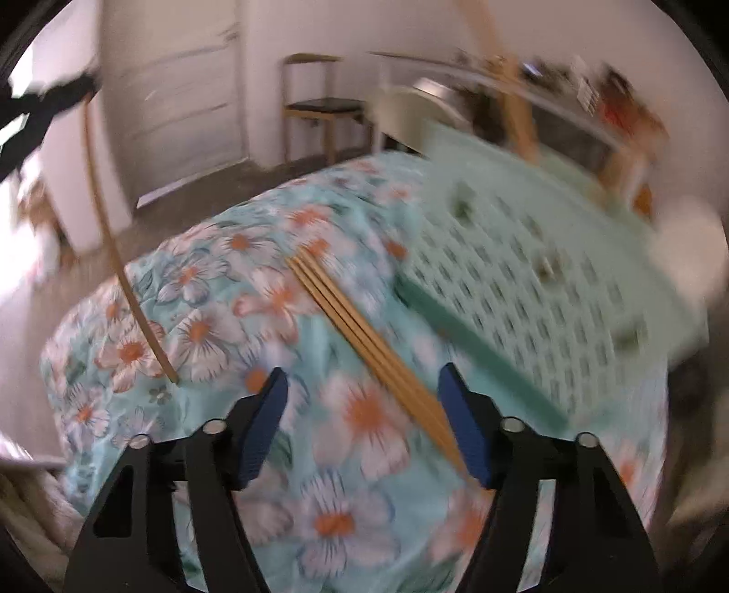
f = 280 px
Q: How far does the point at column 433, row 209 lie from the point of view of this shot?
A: 17.3 cm
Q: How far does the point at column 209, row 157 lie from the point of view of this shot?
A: 139.2 cm
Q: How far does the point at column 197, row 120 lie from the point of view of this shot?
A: 117.0 cm
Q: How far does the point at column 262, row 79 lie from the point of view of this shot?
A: 111.0 cm
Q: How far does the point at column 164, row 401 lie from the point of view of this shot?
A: 14.3 cm
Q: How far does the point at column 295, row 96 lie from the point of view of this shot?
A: 125.8 cm
